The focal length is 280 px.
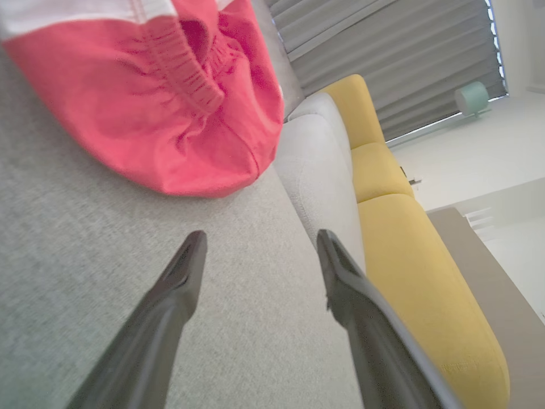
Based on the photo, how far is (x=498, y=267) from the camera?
4.245 feet

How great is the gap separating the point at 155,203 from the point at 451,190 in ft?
7.424

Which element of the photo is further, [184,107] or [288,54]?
[288,54]

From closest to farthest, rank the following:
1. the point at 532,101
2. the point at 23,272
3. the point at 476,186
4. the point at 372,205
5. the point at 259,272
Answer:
the point at 23,272 → the point at 259,272 → the point at 372,205 → the point at 476,186 → the point at 532,101

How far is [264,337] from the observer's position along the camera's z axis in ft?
0.716

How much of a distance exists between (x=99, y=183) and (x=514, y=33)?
4.173 m

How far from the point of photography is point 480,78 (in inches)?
123.96

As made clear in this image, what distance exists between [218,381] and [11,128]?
170mm

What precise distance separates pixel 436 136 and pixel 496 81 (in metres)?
1.000

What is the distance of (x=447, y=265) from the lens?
105.2 cm

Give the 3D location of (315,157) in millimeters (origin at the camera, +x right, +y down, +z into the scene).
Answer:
(138, -149, 901)

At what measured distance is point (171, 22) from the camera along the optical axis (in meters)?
0.122

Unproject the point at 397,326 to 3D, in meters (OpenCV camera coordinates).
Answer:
(0.030, 0.029, 0.065)

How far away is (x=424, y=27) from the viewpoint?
3.034 meters

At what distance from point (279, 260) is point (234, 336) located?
11.1cm

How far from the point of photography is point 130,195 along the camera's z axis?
0.499ft

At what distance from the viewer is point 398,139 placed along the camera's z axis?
3.469 m

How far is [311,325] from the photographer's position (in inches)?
12.04

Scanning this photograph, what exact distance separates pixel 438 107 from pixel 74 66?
3972 millimetres

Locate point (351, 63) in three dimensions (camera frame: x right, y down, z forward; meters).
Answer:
(0.907, -1.627, 3.301)

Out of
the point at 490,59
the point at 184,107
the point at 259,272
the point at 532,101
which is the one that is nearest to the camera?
the point at 184,107

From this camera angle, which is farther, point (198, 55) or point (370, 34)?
point (370, 34)
